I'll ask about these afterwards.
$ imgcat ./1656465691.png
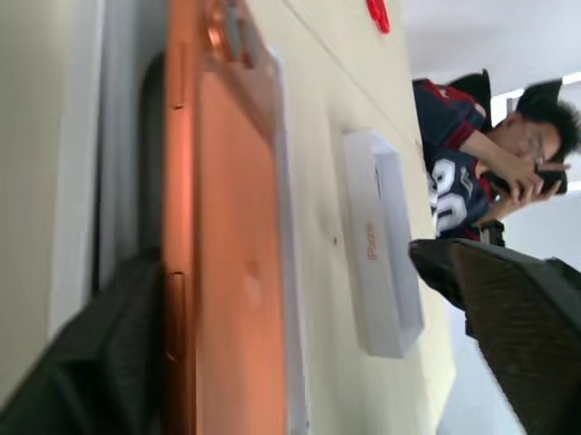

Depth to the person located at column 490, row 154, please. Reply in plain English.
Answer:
The camera is 87.6 centimeters from the person located at column 490, row 154.
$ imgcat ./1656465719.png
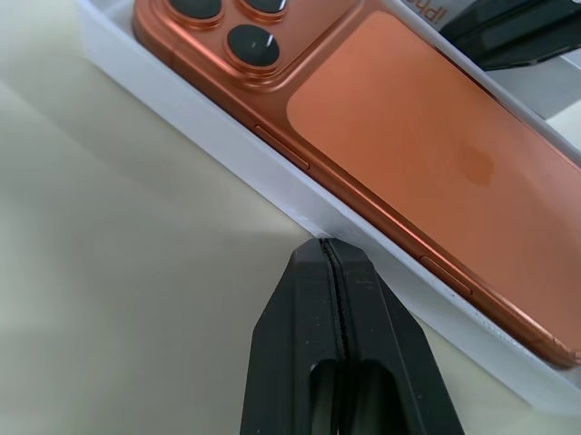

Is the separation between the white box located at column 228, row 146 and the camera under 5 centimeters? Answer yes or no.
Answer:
no
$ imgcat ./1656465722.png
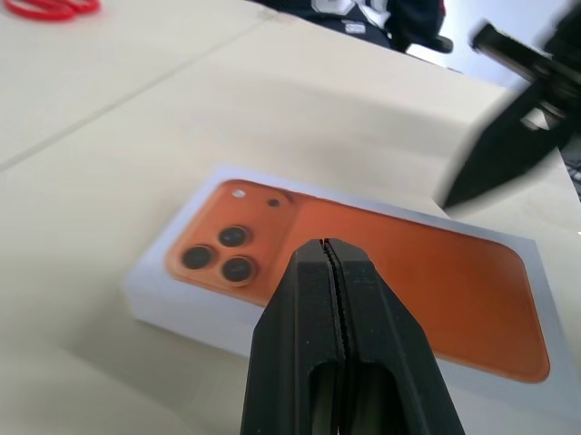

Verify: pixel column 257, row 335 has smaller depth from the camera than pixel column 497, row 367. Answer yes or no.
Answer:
yes
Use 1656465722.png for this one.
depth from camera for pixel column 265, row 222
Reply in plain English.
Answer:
Somewhere near 16.1 centimeters.
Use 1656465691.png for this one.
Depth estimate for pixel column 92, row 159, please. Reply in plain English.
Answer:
The camera is 8.8 centimeters from pixel column 92, row 159.
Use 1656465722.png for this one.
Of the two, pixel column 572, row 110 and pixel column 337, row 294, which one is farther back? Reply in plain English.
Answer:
It's pixel column 572, row 110.
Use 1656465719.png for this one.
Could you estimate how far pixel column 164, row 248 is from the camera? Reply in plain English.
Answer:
About 9.4 centimeters from the camera.
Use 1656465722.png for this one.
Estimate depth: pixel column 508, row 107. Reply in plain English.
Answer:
16.1 centimeters.
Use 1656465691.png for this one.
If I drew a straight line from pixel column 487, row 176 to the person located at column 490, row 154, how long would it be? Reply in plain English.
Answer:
It's about 6.1 centimeters.
